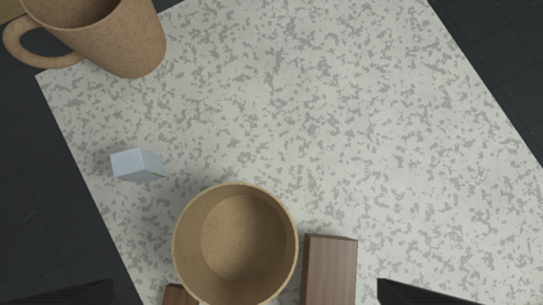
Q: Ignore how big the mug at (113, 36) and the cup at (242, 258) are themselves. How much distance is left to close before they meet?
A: around 12.8 centimeters
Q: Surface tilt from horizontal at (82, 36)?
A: around 90°
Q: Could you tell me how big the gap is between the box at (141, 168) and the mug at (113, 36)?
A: around 7.4 centimeters
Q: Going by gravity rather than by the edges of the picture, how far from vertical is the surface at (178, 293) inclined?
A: around 89°
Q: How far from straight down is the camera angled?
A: around 10°
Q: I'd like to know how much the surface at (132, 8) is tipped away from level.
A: around 89°
